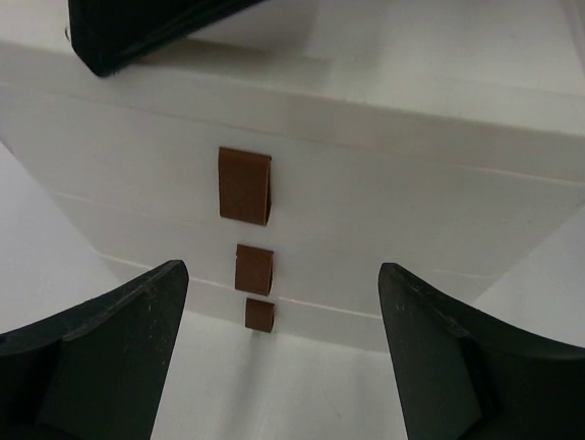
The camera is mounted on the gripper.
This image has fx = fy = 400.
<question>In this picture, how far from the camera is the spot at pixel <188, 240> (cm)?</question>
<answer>Approximately 21.0 cm.</answer>
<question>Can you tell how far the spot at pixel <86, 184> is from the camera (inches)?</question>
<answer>Depth: 7.1 in.</answer>
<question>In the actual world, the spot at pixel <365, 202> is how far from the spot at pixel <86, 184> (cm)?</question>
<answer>Roughly 12.5 cm.</answer>
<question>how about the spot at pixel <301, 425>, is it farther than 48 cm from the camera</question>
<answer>No</answer>
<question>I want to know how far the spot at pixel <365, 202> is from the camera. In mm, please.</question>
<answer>Estimated at 155 mm.</answer>
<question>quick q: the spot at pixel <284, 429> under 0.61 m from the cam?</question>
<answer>Yes</answer>
